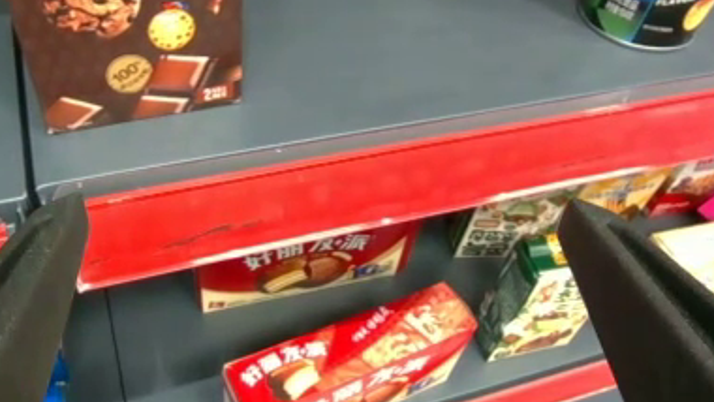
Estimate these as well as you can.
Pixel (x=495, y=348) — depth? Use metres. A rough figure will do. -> Pixel (x=495, y=348) sits about 0.78m away.
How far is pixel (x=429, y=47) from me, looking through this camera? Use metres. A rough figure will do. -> Its depth is about 0.36m.
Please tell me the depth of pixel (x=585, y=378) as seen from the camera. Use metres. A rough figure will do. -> 0.81m.
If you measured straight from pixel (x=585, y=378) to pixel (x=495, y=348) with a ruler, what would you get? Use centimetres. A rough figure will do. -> ~13cm
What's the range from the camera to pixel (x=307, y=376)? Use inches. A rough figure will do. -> I'd estimate 22in.
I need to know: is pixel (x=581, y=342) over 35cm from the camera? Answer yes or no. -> yes
